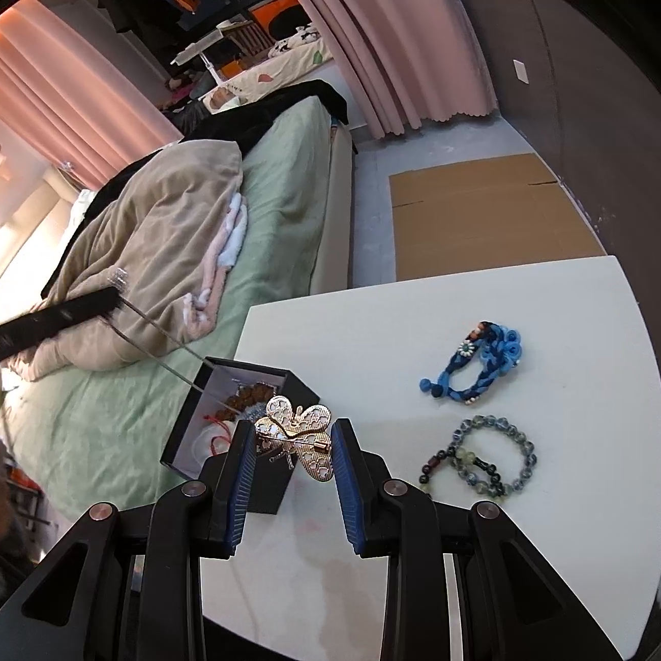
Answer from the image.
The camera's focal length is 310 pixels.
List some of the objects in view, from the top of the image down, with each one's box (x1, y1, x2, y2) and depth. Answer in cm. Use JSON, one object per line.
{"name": "black blanket", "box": [41, 80, 348, 298], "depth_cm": 88.8}
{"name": "beige blanket", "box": [7, 140, 243, 381], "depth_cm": 55.0}
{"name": "brown cardboard sheet", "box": [390, 154, 605, 280], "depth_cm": 77.4}
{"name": "blue braided bracelet", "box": [419, 321, 522, 405], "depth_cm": 19.9}
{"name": "black jewelry box", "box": [161, 357, 319, 514], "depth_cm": 28.2}
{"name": "grey bead bracelet", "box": [419, 415, 537, 497], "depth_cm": 19.1}
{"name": "dark bead bracelet", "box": [419, 447, 502, 497], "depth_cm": 16.7}

